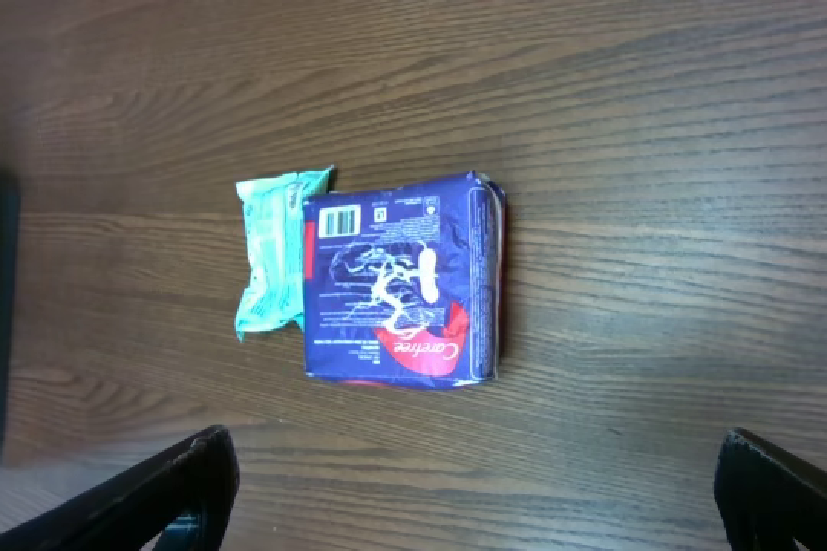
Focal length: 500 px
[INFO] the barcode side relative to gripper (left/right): left
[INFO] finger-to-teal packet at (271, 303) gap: 12.2 inches
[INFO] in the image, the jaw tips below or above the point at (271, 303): below
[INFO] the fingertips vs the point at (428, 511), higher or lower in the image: higher
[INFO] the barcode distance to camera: 12.3 inches
